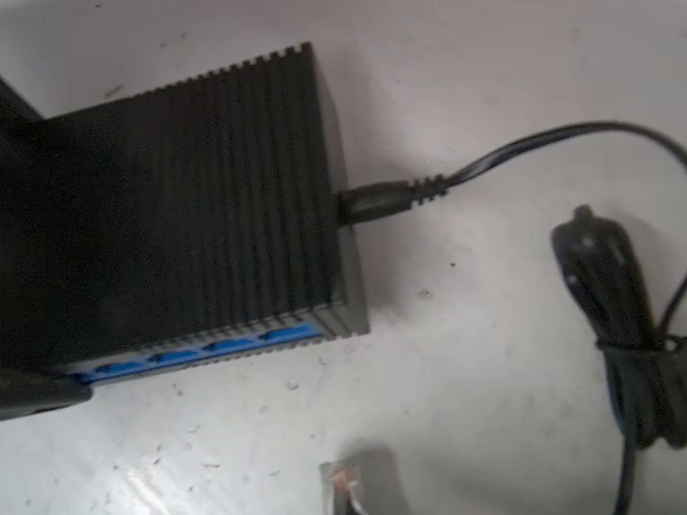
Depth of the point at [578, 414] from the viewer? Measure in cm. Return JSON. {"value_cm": 12.2}
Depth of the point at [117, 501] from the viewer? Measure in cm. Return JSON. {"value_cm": 14.0}
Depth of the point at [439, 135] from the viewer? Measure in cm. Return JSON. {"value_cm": 15.4}
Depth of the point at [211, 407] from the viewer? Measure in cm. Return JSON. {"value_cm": 14.3}
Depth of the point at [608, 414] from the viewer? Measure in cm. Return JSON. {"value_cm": 12.1}
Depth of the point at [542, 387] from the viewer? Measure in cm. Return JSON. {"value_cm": 12.6}
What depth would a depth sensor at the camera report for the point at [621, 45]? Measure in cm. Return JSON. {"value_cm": 15.2}
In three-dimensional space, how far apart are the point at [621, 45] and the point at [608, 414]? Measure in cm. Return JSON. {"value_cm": 11.1}
